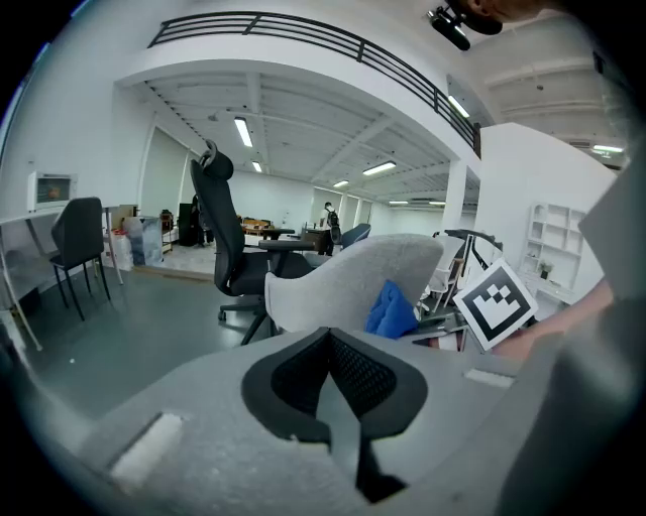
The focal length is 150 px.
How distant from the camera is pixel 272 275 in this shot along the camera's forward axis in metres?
0.384

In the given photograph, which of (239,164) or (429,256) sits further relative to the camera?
(239,164)

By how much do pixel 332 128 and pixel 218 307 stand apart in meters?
3.321

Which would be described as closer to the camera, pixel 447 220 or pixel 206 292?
pixel 206 292

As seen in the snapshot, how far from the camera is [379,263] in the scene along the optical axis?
223 millimetres

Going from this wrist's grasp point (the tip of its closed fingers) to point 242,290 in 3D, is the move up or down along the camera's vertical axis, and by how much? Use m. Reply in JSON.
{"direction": "down", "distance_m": 0.118}

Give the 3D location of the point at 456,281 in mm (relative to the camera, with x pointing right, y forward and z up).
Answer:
(1756, 1649, -347)

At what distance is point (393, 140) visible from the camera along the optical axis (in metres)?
2.368

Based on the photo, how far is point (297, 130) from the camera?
262.9 centimetres

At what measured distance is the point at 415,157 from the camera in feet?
8.971

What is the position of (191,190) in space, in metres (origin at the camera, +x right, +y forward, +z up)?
(-3.943, 3.477, 1.922)

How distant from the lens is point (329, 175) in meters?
4.898

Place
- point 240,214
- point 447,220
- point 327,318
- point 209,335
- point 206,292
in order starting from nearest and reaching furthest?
point 327,318, point 209,335, point 206,292, point 447,220, point 240,214

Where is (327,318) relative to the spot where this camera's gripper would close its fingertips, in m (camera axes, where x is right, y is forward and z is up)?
(-0.002, 0.166, -0.067)

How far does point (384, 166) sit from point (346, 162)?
1.361 meters

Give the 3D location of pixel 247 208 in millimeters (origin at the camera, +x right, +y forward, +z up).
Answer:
(-2749, 5017, 1710)

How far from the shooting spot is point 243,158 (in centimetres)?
444.1

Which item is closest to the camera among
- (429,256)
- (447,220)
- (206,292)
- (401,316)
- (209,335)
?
(401,316)

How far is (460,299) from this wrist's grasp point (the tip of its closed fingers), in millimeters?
129

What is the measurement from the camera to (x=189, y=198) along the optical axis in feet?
11.419

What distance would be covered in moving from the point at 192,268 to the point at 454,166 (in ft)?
15.658

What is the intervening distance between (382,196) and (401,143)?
2753 mm

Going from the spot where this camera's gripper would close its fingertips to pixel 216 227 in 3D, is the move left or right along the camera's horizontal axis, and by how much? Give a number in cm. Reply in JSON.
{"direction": "left", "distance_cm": 48.4}

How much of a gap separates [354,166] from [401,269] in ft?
15.768

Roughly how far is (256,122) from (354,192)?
380.3 cm

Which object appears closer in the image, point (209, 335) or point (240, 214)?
point (209, 335)

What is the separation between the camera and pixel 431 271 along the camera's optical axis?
264 mm
